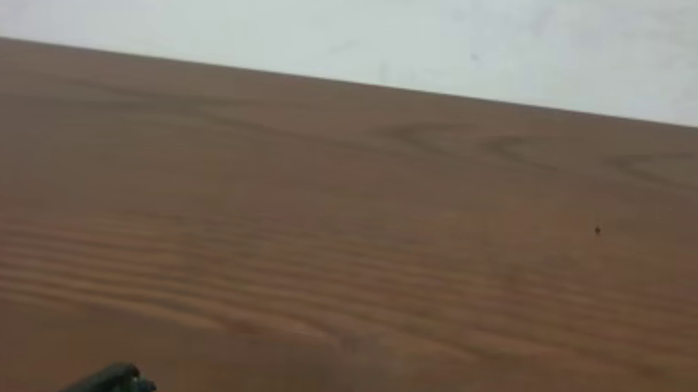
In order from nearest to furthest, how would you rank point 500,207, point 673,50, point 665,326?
1. point 665,326
2. point 500,207
3. point 673,50

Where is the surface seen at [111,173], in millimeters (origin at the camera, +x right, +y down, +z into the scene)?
(-162, -15, 448)

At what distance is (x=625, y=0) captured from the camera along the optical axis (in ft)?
1.702

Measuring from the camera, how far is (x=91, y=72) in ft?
1.943

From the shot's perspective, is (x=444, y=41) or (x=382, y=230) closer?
(x=382, y=230)

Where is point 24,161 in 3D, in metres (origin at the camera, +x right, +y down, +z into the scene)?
(-0.224, -0.025, 0.460)

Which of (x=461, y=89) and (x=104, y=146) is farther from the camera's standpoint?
(x=461, y=89)

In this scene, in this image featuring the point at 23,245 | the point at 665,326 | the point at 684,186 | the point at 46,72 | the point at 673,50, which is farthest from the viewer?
the point at 46,72

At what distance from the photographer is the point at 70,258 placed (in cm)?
37.0

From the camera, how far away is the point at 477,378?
0.299 m

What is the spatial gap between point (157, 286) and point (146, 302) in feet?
0.045

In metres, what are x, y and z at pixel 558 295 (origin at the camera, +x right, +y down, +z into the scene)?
(0.129, 0.061, 0.352)

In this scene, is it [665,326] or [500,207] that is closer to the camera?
[665,326]

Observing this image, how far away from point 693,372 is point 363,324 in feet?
0.599

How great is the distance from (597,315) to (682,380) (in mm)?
58

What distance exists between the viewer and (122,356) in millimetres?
310

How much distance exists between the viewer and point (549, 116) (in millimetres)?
564

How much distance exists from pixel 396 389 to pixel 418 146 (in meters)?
0.251

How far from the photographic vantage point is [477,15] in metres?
0.551

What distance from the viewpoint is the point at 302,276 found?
1.185 ft

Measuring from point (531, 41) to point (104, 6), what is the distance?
0.413 meters

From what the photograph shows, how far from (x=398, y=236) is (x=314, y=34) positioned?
0.905 feet

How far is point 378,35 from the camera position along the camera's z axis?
1.903 feet
